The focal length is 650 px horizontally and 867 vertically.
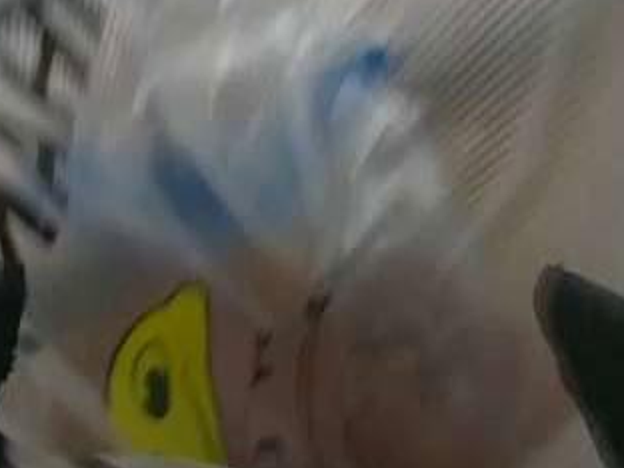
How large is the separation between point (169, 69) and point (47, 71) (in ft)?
0.15

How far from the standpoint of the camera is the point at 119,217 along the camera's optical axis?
233 mm

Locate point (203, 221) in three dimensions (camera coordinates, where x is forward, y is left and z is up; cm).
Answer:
(25.3, 4.3, 0.3)

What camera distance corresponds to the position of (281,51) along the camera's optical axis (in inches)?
10.27

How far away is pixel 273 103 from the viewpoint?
261 mm

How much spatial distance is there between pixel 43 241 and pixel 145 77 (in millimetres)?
64

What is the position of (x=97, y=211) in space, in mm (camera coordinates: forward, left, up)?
(227, 77, 6)

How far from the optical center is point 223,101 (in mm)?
256

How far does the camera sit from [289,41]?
261 mm

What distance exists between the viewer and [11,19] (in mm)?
227

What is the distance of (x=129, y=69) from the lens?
0.24 meters

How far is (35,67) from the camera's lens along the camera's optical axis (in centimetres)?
22.5

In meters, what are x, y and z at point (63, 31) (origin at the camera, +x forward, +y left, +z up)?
(0.236, 0.093, 0.057)

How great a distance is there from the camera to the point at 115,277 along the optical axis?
0.761ft
